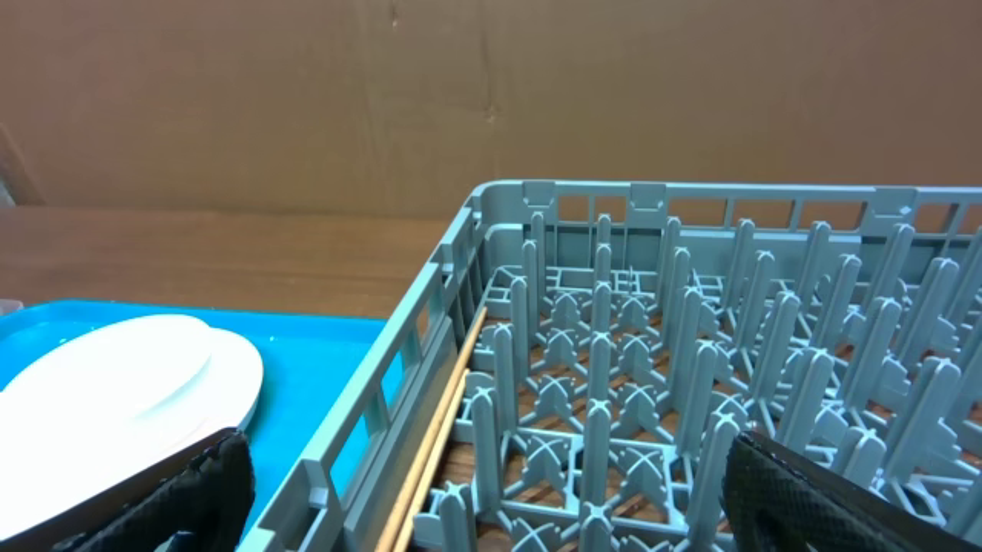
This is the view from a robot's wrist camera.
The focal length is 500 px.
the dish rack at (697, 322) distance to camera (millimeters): 298
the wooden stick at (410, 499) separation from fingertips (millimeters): 185
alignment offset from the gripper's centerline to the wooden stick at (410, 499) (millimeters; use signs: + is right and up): [-40, -141]
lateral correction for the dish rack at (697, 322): right
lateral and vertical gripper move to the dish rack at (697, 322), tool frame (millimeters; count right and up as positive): [125, -79]
